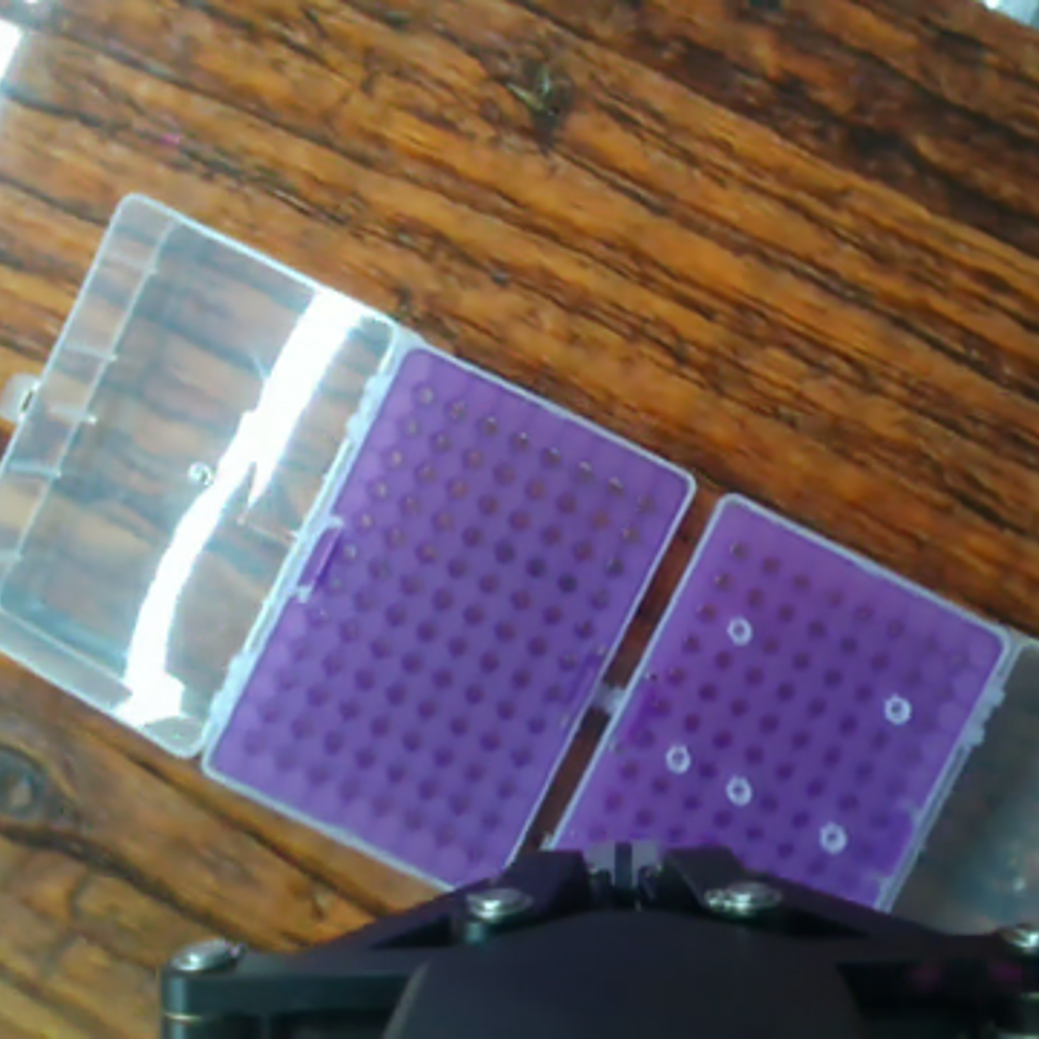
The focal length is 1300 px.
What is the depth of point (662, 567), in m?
0.36
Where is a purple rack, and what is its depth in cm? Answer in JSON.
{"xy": [503, 518], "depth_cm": 33.0}
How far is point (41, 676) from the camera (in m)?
0.38
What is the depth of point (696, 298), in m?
0.37
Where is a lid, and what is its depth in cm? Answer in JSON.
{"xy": [183, 414], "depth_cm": 37.3}
